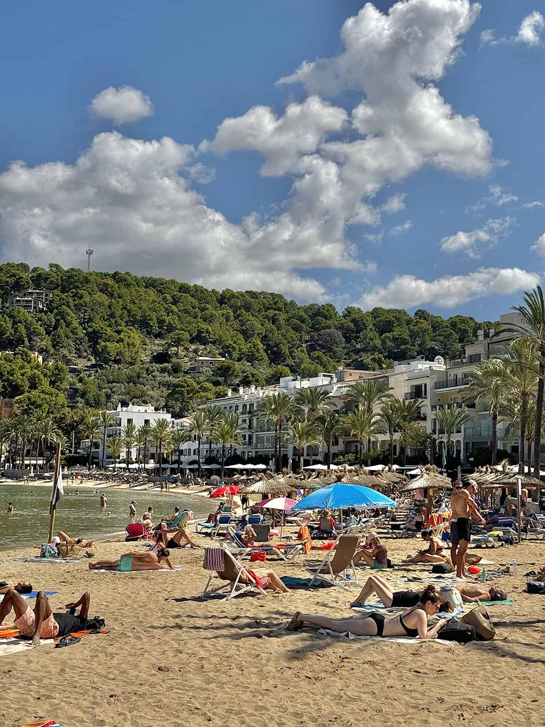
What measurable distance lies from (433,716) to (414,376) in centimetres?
5873

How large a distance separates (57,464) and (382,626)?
9324 millimetres

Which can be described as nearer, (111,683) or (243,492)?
(111,683)

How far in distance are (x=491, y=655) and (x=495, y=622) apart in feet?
5.12

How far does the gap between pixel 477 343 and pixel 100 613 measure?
2290 inches

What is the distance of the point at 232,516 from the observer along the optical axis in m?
25.6

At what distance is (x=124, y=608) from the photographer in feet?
31.2

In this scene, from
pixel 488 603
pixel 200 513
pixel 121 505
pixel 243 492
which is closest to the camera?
pixel 488 603

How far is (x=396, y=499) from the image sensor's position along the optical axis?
33875 mm

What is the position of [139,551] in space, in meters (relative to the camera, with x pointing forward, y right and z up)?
(15.80, -3.17, -4.48)

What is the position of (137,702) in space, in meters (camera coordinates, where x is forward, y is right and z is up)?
(5.64, -1.15, -2.88)

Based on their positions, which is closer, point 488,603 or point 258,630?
point 258,630

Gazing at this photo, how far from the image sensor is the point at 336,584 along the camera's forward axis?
10969 millimetres

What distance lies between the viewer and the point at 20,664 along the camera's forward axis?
6.72 meters

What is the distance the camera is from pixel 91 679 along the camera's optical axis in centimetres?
623

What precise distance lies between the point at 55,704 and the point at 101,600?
4.74 m

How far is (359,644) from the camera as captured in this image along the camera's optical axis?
7.17 metres

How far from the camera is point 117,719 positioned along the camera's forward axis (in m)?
5.27

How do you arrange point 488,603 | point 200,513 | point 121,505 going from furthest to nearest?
point 121,505 → point 200,513 → point 488,603

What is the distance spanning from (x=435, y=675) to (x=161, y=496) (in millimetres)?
55443

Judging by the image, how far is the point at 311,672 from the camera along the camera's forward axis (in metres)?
6.33

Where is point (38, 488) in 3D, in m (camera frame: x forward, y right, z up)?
(68.56, -24.15, -12.88)

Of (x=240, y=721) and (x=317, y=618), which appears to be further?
(x=317, y=618)
